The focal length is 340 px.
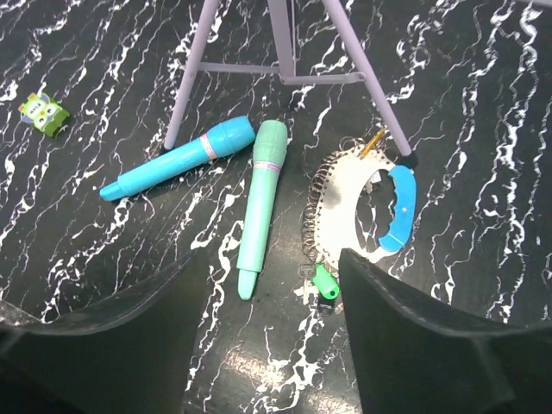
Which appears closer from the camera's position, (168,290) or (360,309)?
(168,290)

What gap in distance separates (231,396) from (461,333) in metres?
0.415

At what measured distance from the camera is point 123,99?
53.9 centimetres

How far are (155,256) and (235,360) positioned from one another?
17.5 cm

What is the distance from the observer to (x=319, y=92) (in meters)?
0.501

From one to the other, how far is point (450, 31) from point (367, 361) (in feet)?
1.824

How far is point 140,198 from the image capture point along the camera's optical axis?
1.607ft

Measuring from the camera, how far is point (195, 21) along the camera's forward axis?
1.850ft

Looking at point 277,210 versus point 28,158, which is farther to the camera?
point 28,158

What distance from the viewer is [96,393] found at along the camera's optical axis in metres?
0.065

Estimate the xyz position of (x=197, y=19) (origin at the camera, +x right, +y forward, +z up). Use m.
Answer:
(-0.132, 0.565, 0.322)

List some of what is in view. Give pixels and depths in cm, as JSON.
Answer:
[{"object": "green-headed key", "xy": [325, 283], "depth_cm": 42.3}]

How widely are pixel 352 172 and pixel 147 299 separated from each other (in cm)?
39.8

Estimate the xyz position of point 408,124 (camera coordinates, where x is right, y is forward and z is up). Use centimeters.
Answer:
(18.5, 47.2, 12.0)

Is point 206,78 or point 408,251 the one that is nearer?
point 408,251

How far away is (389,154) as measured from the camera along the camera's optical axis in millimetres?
462

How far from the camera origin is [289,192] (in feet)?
1.529

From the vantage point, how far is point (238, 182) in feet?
1.569
